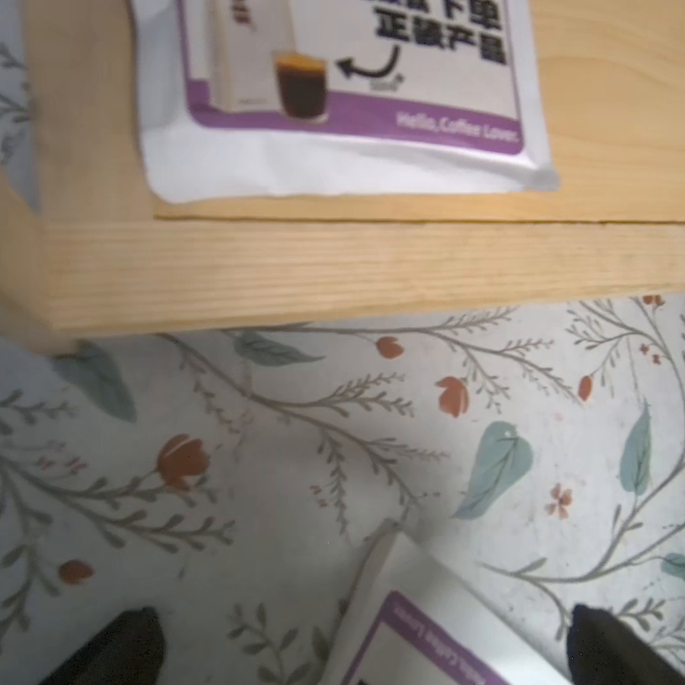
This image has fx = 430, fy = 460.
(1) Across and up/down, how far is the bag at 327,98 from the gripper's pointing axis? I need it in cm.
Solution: 0.7 cm to the left and 9.7 cm up
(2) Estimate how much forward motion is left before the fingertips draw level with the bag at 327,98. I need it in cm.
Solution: 4.4 cm
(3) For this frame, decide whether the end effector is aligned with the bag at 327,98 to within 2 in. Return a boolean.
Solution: false
